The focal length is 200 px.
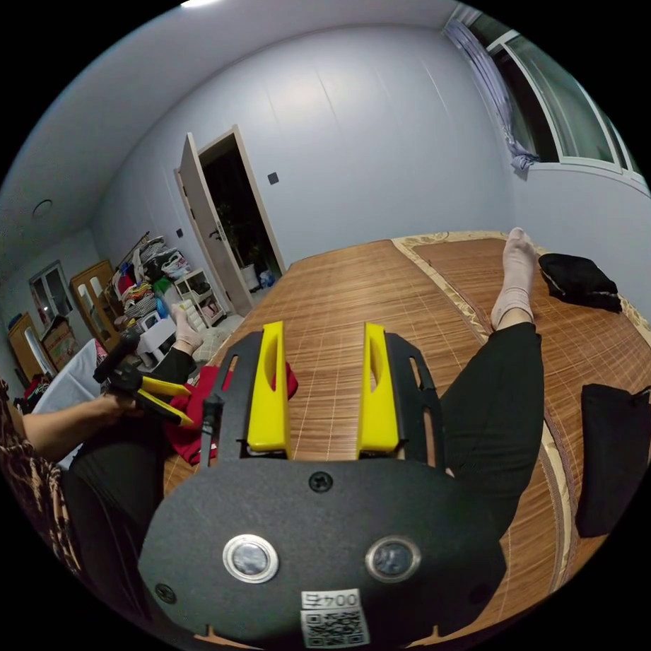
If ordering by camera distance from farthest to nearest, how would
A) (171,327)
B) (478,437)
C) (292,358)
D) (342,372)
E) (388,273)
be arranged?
(171,327) > (388,273) > (292,358) > (342,372) > (478,437)

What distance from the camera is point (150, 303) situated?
7.107 feet

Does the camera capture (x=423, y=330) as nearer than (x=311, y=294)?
Yes

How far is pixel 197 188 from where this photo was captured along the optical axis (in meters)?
1.699

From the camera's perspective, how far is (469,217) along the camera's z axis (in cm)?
174.6

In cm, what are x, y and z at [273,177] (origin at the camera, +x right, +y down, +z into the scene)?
(-63.9, -184.5, 199.4)

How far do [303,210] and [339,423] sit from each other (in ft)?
7.932

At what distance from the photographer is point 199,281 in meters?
2.739

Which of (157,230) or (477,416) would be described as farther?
(157,230)

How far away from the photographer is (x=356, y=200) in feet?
6.504

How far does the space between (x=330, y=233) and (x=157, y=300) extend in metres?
2.686

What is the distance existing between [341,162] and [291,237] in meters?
1.104

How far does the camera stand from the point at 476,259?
2.837 ft

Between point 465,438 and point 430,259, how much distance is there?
1.070 m

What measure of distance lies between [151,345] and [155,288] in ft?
2.941

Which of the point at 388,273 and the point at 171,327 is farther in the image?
the point at 171,327

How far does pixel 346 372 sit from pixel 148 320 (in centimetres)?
304.9

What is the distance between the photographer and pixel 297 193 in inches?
81.23

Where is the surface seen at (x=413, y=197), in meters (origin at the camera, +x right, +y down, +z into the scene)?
(0.985, -1.435, 1.820)

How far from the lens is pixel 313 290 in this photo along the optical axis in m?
1.057

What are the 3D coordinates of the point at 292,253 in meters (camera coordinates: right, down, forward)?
(-0.433, -0.952, 2.476)

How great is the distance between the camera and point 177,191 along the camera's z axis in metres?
2.141

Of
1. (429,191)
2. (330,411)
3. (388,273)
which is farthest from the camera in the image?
(429,191)
